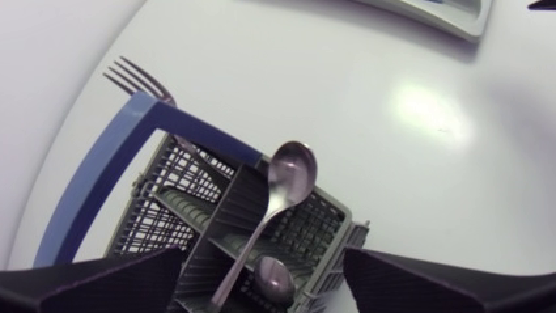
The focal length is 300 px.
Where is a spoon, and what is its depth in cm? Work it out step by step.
Pixel: (272, 278)
Endpoints: (256, 261), (292, 298)
Size in pixels = sqrt((292 - 256)^2 + (298 - 261)^2) = 52 px
Actual size: about 2.9 cm
Depth = focal length * actual size / size in pixels = 300 * 2.9 / 52 = 16.7 cm
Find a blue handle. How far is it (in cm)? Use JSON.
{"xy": [145, 115], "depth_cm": 10.3}
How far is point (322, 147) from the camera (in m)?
0.293
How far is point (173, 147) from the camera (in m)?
0.224
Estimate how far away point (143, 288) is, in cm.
8.5
